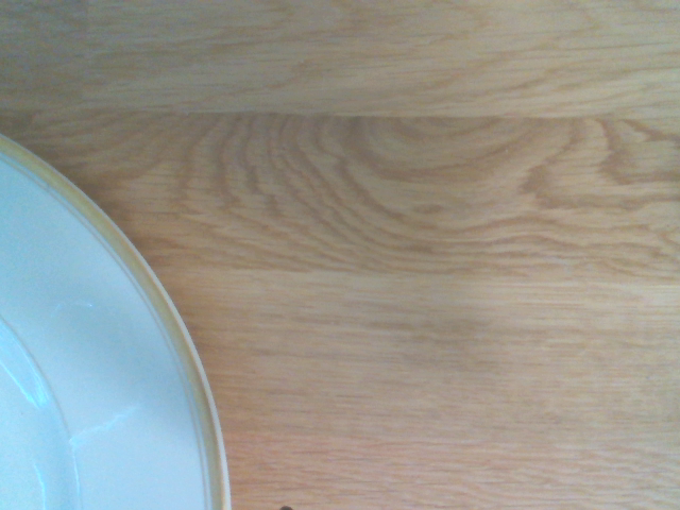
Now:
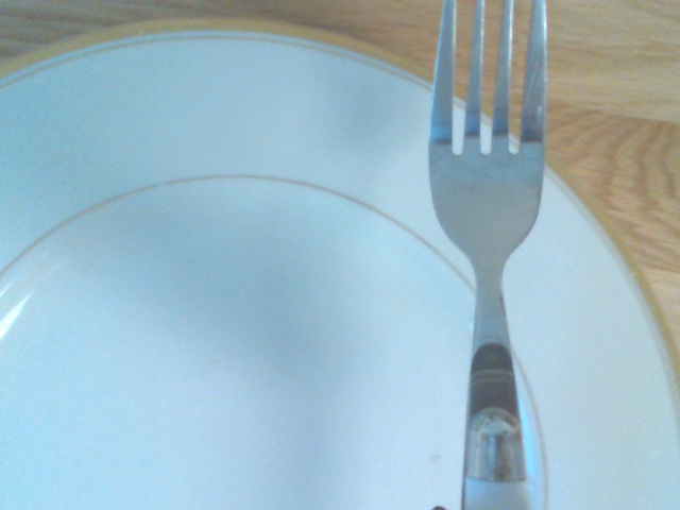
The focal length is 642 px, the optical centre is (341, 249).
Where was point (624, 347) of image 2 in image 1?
[140, 363]
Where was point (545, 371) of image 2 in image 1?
[72, 395]
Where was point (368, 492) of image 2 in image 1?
out of view
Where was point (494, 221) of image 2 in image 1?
out of view
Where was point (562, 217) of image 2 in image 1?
[68, 236]
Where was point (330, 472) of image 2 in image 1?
out of view
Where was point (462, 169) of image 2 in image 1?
out of view
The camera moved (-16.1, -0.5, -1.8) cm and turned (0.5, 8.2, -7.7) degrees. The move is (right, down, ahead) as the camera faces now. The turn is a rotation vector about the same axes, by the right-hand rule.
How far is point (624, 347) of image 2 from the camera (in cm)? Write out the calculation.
In image 1: (140, 363)
Lens distortion: small
Corrected for the turn = (140, 363) rotated by (-0.5, -8.2, 7.7) degrees = (18, 340)
Disparity in x = 18 − 624 = -606 px
Pixels from centre = 18 − 341 = -323 px
Depth = (focal length × move right − pixels from centre × move ahead) / disparity = (642 × (-16.1) − (-323) × (-1.8)) / (-606) = (-10336.2 − 581.4) / (-606) = -10917.6 / (-606) = 18.0 cm
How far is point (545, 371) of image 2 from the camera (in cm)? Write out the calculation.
In image 1: (72, 395)
Lens distortion: small
Corrected for the turn = (72, 395) rotated by (-0.5, -8.2, 7.7) degrees = (-64, 366)
Disparity in x = -64 − 545 = -609 px
Pixels from centre = -64 − 341 = -405 px
Depth = (focal length × move right − pixels from centre × move ahead) / disparity = (642 × (-16.1) − (-405) × (-1.8)) / (-609) = (-10336.2 − 729) / (-609) = -11065.2 / (-609) = 18.2 cm
